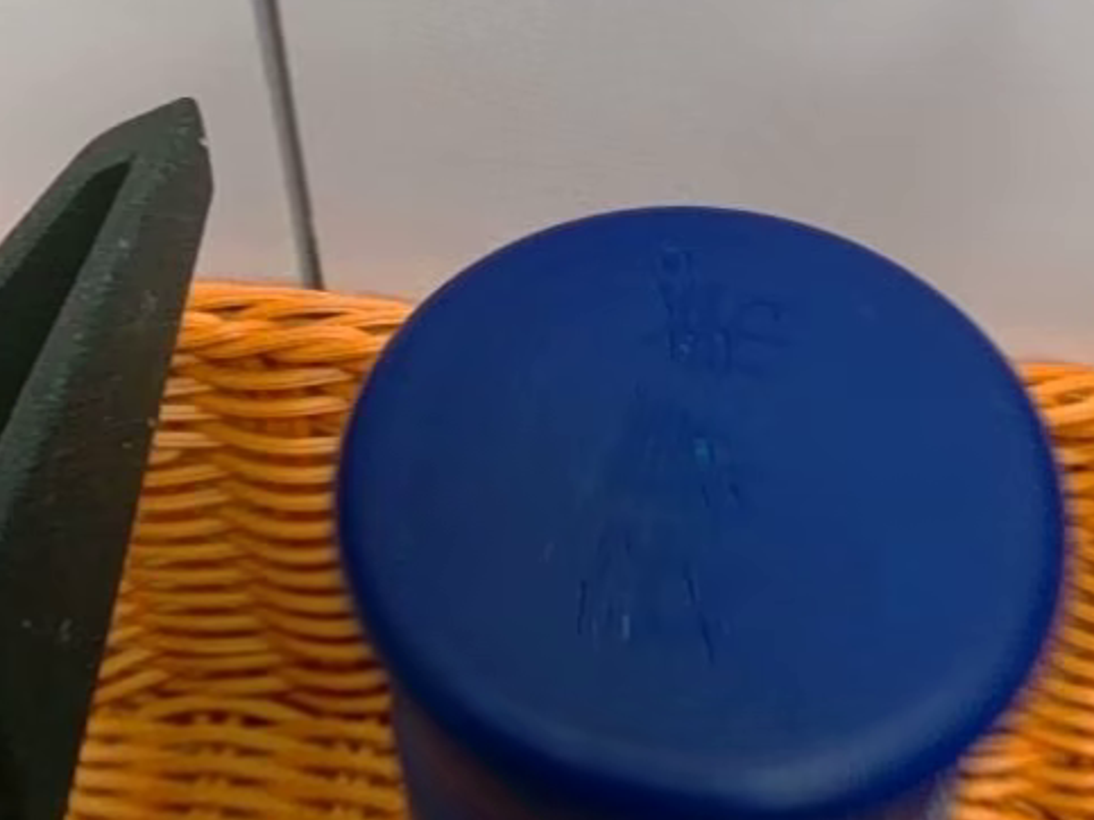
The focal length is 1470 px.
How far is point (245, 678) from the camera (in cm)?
27.9
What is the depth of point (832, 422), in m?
0.101
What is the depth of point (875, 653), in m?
0.089
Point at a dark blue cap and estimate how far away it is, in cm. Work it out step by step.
Pixel: (703, 485)
Opposite edges: (340, 493), (1060, 544)
Size in the image = √((1060 - 340)² + (544 - 493)²) = 722 px
Actual size ≈ 4.8 cm
Distance = focal length · actual size / size in the image = 1470 · 4.8 / 722 = 9.8 cm
